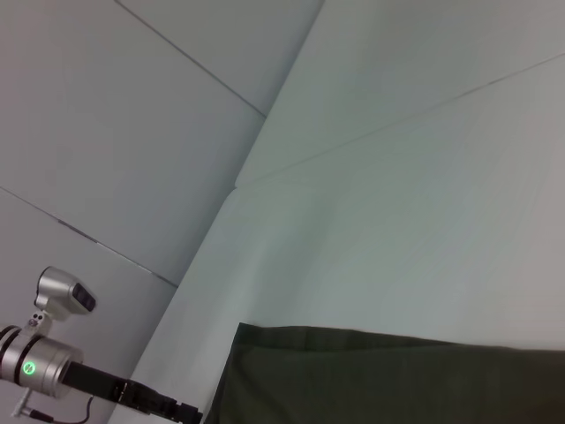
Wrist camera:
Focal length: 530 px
Query: Let me know the depth of pixel (184, 24). I need it in inches. Just the number.
Result: 42.8
Query: Which has the larger distance to the camera, pixel (198, 56) or pixel (361, 292)?
Result: pixel (198, 56)
Query: How much distance lies between pixel (198, 56) and pixel (202, 78), point to point (inches)? Just the number.
Result: 1.7
Query: What distance separates pixel (227, 259) from the camera (inches)? Just the number.
Result: 34.1
Query: From this vantage point, how far off is pixel (20, 145) (inches)? Just the number.
Result: 36.8
Query: If I'm looking through this camera, how far away is pixel (506, 181) (inches)? Just the number.
Result: 17.7
Query: please estimate depth for pixel (202, 78)
I need it in inches. Just the number.
Result: 43.6
